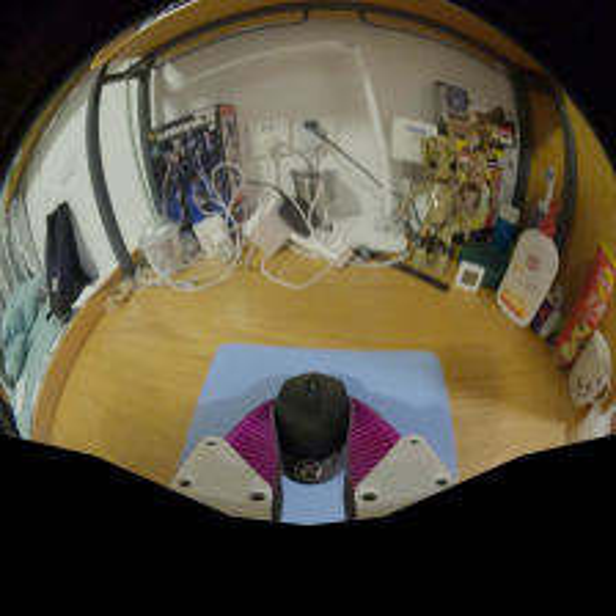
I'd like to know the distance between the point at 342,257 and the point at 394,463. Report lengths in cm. About 32.2 centimetres, straight-line.
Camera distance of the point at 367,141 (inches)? That's 15.2 inches.
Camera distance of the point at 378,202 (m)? Roughly 0.475 metres from the viewpoint.
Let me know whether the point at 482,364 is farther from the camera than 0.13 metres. yes
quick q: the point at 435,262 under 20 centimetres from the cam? no
